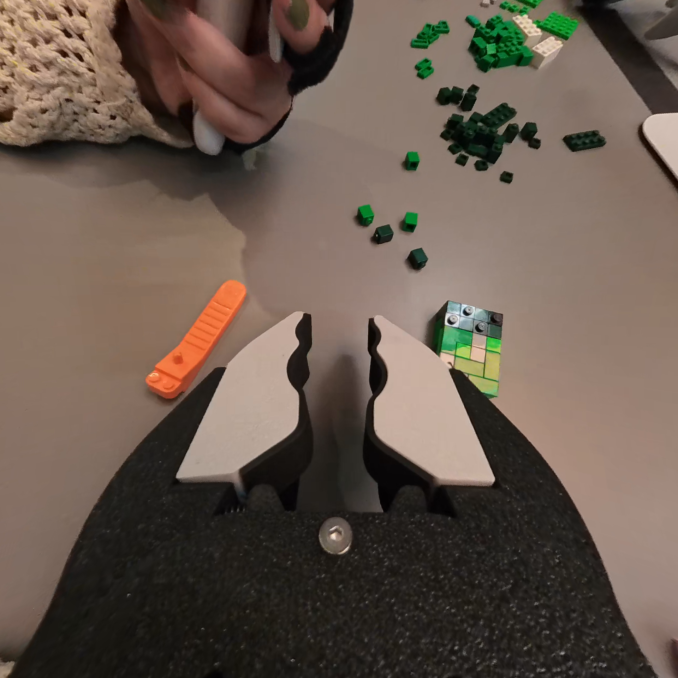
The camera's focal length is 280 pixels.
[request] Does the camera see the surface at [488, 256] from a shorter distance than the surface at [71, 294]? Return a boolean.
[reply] false
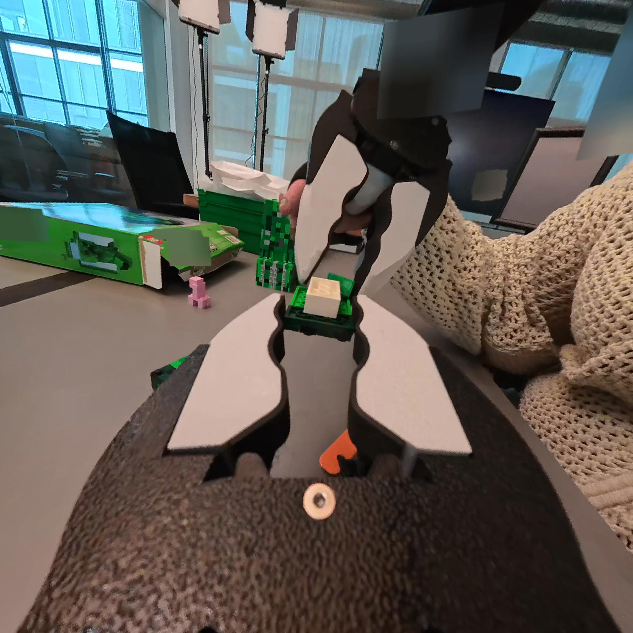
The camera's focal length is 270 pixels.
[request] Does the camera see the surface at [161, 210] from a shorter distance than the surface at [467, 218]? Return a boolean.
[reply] true
